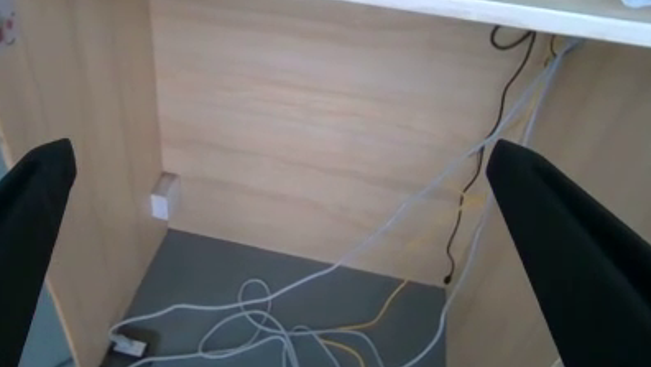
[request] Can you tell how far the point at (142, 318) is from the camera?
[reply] 117.4 centimeters
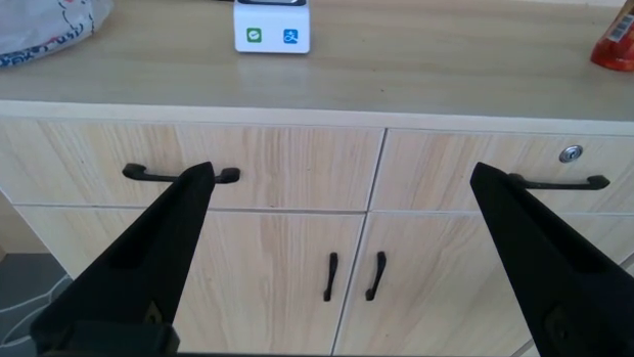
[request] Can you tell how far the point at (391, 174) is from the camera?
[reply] 39.2 centimeters
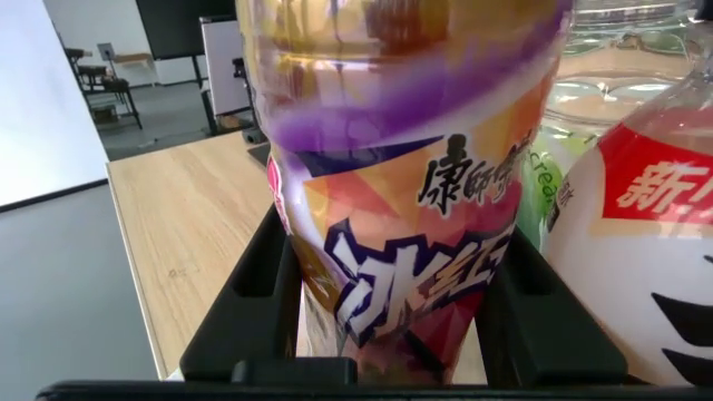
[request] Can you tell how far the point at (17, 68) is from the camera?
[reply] 216.2 centimeters
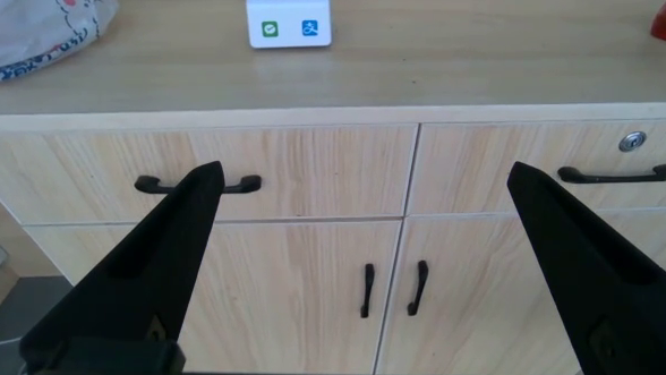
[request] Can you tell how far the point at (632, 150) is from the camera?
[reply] 37.8 centimeters
